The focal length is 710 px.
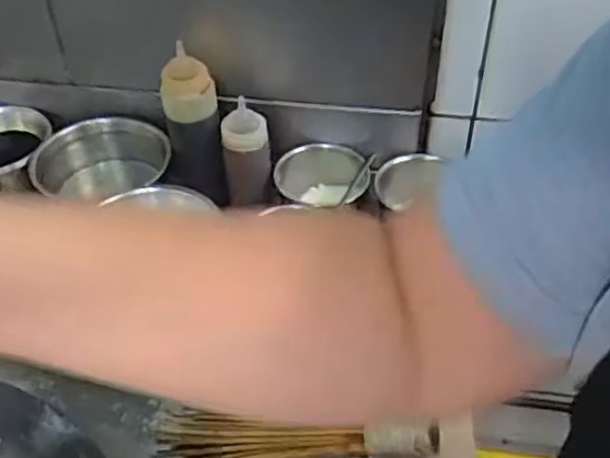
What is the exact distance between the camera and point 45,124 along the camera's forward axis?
0.98m

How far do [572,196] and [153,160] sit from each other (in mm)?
754

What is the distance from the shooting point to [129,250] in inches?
10.98

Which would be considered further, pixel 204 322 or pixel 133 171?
pixel 133 171

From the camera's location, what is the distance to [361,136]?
3.041 ft

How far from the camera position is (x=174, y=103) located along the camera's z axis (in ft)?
2.75

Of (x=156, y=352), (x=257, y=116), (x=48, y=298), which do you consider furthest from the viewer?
(x=257, y=116)

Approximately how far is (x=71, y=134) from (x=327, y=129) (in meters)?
0.33

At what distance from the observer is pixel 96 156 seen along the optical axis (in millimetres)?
943

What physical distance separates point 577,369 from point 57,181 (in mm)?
749

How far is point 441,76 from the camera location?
0.90 metres

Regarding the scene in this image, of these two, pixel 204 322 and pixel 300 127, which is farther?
pixel 300 127

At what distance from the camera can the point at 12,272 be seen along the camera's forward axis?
244mm

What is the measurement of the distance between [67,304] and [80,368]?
0.146ft

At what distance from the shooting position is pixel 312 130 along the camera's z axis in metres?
0.91

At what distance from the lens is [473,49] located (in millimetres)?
883

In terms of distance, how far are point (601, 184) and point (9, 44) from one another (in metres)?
0.95

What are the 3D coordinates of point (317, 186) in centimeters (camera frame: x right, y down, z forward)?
(1.6, -5.8, 96.4)

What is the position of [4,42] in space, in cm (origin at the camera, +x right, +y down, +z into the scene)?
(-43.2, -26.9, 100.5)

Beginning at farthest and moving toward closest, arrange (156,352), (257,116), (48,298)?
(257,116) → (156,352) → (48,298)

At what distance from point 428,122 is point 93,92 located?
0.46m

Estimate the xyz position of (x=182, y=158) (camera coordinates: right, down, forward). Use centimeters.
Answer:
(-16.2, -9.3, 93.0)

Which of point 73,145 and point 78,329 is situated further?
point 73,145
